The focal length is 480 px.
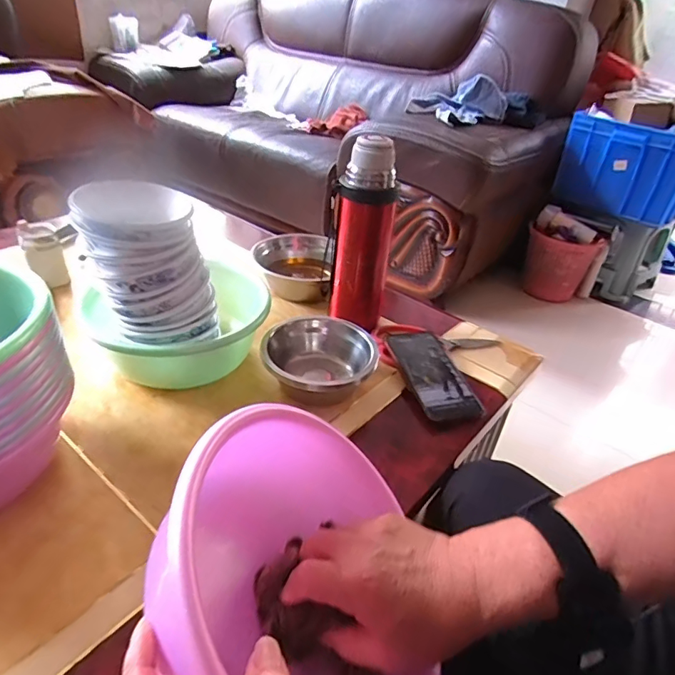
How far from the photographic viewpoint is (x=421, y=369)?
619 mm

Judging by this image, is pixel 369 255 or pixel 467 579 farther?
pixel 369 255

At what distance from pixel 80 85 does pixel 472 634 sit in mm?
2179

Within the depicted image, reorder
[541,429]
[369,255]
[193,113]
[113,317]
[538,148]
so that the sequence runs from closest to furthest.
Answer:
[113,317] → [369,255] → [541,429] → [538,148] → [193,113]

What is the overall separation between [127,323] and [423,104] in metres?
1.69

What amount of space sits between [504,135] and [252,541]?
5.316 feet

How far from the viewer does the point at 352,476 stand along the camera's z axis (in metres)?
0.39

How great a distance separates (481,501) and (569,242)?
1584 millimetres

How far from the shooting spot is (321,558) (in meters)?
0.33

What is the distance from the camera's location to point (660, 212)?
71.66 inches

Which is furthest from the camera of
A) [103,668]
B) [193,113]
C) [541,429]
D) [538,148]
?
[193,113]

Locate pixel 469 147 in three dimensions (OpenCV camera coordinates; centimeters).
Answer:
(41.4, -59.4, 150.9)

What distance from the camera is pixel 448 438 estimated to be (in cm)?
54.9

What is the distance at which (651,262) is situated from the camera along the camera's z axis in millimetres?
2060

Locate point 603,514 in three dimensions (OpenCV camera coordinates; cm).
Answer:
(16.6, 11.0, 30.2)

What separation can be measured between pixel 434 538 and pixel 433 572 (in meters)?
0.04

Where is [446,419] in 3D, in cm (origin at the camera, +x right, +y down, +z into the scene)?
(12.6, 9.6, 56.1)

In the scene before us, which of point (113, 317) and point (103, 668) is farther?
point (113, 317)

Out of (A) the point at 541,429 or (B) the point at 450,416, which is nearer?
(B) the point at 450,416

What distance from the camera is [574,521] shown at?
1.011 ft

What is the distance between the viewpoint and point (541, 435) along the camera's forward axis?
4.282ft

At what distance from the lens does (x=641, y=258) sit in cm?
202.7

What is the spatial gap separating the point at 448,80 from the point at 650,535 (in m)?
2.46
